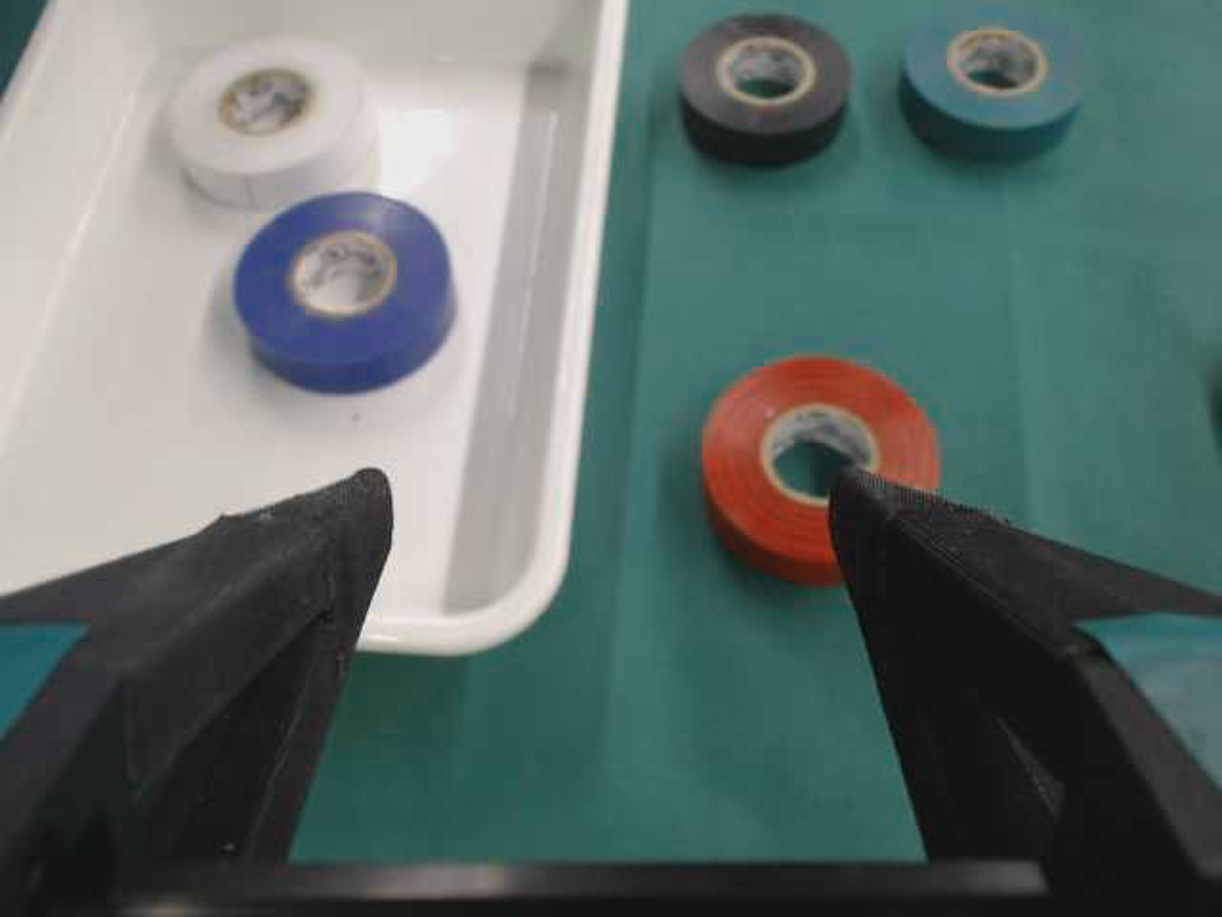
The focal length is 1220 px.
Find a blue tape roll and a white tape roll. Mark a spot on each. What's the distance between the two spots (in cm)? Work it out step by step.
Blue tape roll: at (340, 287), depth ≈ 43.6 cm
White tape roll: at (273, 123), depth ≈ 47.5 cm
Gap in the image plane ≈ 7.7 cm
Depth gap = 47.5 - 43.6 = 3.9 cm
Straight-line distance = sqrt(gap in the image plane^2 + depth gap^2) = sqrt(7.7^2 + 3.9^2) = 8.6 cm
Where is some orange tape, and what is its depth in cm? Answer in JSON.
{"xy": [842, 405], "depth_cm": 39.3}
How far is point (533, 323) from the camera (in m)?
0.431
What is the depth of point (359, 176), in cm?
47.4
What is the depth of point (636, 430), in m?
0.411
